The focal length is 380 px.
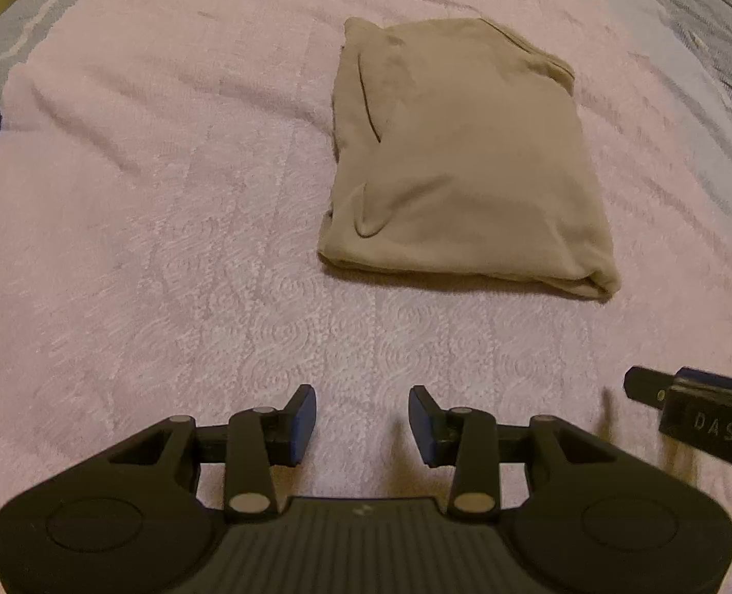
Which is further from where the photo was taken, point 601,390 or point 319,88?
point 319,88

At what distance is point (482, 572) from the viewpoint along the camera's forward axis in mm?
44

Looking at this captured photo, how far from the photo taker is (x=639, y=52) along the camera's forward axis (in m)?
0.364

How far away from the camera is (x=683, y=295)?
0.241 m

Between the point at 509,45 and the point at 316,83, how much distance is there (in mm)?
186

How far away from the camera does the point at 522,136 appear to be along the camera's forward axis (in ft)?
0.842

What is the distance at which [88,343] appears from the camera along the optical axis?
0.684 ft

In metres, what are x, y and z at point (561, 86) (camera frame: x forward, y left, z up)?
(0.293, -0.185, 0.203)

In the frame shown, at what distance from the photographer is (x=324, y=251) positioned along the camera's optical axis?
231mm

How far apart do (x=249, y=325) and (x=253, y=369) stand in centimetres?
2.6

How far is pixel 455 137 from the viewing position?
25.3 cm

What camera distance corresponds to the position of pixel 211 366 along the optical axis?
0.210 m

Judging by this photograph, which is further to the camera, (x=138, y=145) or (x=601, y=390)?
(x=138, y=145)

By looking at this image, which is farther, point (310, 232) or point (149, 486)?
point (310, 232)

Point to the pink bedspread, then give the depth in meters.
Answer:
(139, 219), 0.241 meters

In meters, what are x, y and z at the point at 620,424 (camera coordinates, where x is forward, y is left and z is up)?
(0.206, -0.170, -0.083)

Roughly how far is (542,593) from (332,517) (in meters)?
0.037

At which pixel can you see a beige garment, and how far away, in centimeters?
(465, 158), 24.8 centimeters

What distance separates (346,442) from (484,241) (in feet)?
0.482
